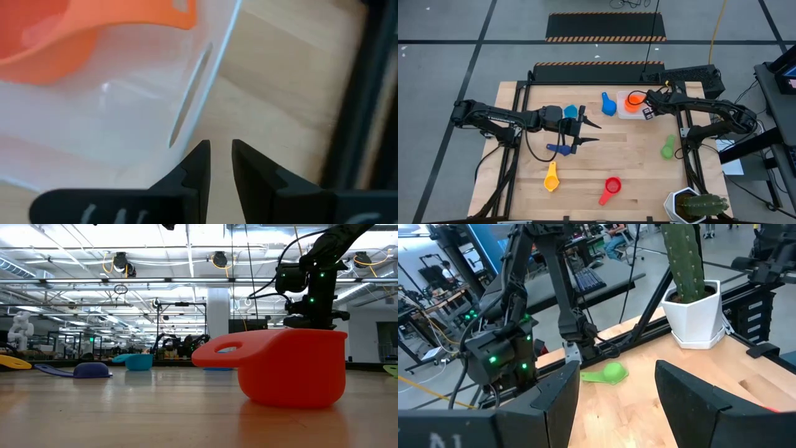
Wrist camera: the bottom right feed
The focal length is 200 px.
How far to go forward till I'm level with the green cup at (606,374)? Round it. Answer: 37 cm more.
